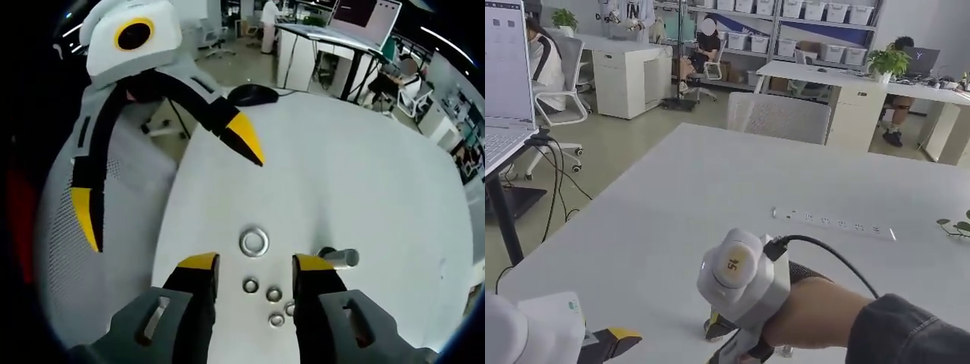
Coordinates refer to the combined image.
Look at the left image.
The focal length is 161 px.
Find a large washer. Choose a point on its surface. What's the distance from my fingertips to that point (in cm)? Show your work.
Where the fingertips would meet: pixel (253, 258), depth ≈ 12.5 cm
Large washer: pixel (254, 241), depth ≈ 18.7 cm
Forward = object depth − fingertip depth = 18.7 − 12.5 = 6.2 cm
Right of the fingertips ≈ 0.2 cm
Down from the fingertips ≈ 0.6 cm
Straight-line distance = √(forward² + right² + down²) = √(6.2² + 0.2² + 0.6²) = 6.2 cm
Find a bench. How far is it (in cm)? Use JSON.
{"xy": [364, 167], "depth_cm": 23.5}
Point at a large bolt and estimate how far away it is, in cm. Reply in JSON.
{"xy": [337, 258], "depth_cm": 12.4}
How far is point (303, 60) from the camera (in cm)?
123.6
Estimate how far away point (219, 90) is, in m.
0.127
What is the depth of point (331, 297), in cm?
4.8
